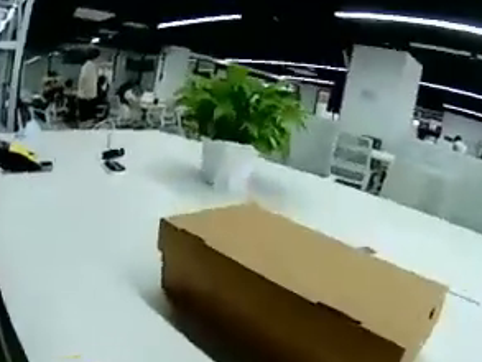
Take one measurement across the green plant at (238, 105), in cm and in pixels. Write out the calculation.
Actual size ≈ 34.9 cm
Opposite edges: (182, 91), (303, 123)
Size in the image = √((303 - 182)² + (123 - 91)²) = 125 px
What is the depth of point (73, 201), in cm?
64.8
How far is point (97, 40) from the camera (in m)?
4.515
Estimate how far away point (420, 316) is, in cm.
27.5
